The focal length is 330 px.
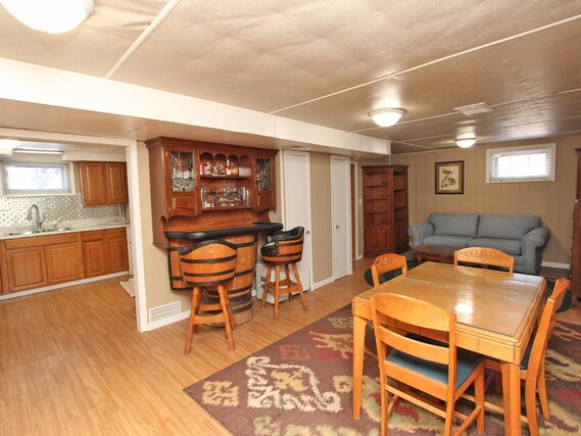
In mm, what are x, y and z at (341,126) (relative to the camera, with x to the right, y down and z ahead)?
(604, -1084, 3827)

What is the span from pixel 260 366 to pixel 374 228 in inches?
172

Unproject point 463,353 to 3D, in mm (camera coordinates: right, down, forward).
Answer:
(977, 768, 1829)

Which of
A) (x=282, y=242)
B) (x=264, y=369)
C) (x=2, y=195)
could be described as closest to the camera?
(x=264, y=369)

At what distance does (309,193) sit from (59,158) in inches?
155

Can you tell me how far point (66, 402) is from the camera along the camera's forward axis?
223 cm

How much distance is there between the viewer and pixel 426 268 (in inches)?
106

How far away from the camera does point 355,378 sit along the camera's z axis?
6.53 feet

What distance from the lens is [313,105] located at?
290 cm

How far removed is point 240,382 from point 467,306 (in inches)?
64.5

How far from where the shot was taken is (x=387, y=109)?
2.97m

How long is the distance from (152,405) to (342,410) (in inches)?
49.3

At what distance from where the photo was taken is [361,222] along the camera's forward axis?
21.3 ft

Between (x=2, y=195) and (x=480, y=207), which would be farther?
(x=480, y=207)

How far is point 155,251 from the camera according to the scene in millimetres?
3413

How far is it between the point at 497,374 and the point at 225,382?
1888 millimetres

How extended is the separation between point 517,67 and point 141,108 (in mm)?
2515

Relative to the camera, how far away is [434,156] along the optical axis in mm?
6518

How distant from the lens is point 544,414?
1.91 metres

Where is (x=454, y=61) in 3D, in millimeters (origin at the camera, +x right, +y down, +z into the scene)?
(997, -947, 1960)

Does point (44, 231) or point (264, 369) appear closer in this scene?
point (264, 369)

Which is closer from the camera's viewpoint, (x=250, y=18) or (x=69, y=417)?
(x=250, y=18)

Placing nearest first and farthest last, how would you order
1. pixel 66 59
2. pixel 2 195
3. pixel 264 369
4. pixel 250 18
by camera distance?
1. pixel 250 18
2. pixel 66 59
3. pixel 264 369
4. pixel 2 195
